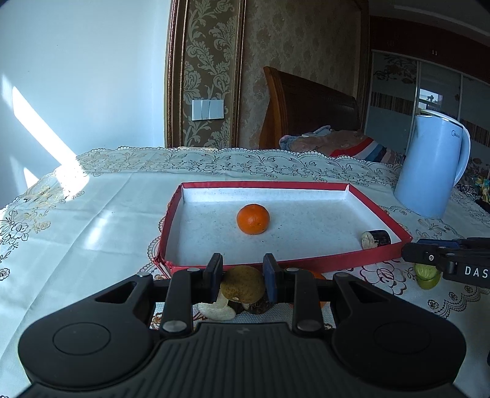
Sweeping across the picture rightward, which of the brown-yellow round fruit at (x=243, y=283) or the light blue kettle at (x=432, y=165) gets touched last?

the light blue kettle

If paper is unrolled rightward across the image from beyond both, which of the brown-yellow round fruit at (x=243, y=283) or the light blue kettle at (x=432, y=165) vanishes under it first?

the brown-yellow round fruit

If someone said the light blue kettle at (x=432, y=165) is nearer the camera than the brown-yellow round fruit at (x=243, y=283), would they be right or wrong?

wrong

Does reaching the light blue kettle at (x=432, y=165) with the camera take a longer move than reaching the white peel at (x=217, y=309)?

yes

